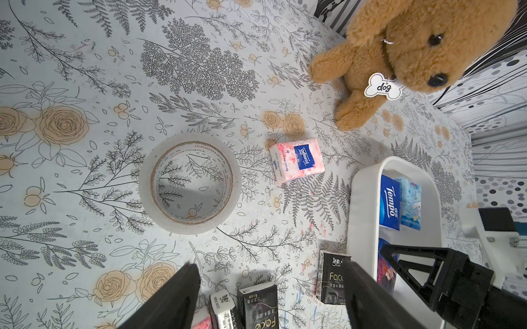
A person facing the same way as the camera: which side of the pink packet @ x=295, y=156 is the tape roll on for them, right or left? -> Left
With left and right reversed by mistake, which of the tape roll or the pink packet @ x=295, y=156 would be picked as 'the one on the left'? -> The pink packet
